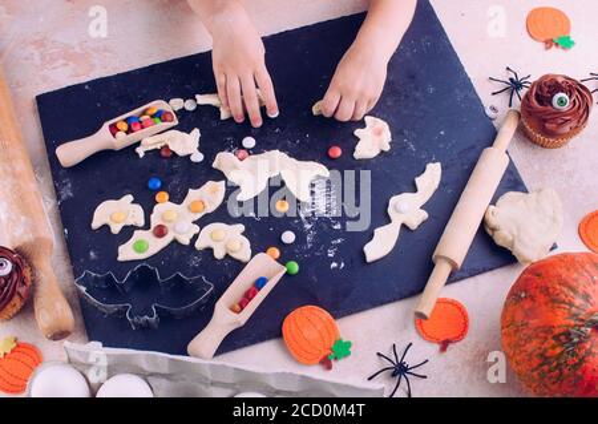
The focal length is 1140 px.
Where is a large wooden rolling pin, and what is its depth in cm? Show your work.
Pixel: (468, 214)
Edges: (420, 315), (516, 113)
Apparent span = sqrt((516 - 420)^2 + (315 - 113)^2) = 224 px
Physical span: about 21.6 cm
Depth = focal length * physical span / apparent span = 1140 * 21.6 / 224 = 109.9 cm
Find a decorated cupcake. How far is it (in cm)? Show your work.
Pixel: (556, 110)
Edges: (533, 141), (577, 81)
Apparent span = sqrt((577 - 533)^2 + (141 - 81)^2) = 74 px
Physical span: about 7.4 cm
Depth = focal length * physical span / apparent span = 1140 * 7.4 / 74 = 114.0 cm
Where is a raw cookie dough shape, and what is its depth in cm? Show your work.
Pixel: (269, 169)
Edges: (213, 165), (327, 177)
Apparent span = sqrt((327 - 213)^2 + (177 - 165)^2) = 115 px
Physical span: about 11.5 cm
Depth = focal length * physical span / apparent span = 1140 * 11.5 / 115 = 114.0 cm
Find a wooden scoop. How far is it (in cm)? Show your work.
Pixel: (110, 141)
Edges: (59, 158), (173, 112)
Apparent span = sqrt((173 - 59)^2 + (158 - 112)^2) = 123 px
Physical span: about 12.4 cm
Depth = focal length * physical span / apparent span = 1140 * 12.4 / 123 = 114.9 cm
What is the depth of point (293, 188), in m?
1.14
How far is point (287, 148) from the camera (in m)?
1.17
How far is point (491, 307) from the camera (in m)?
1.10
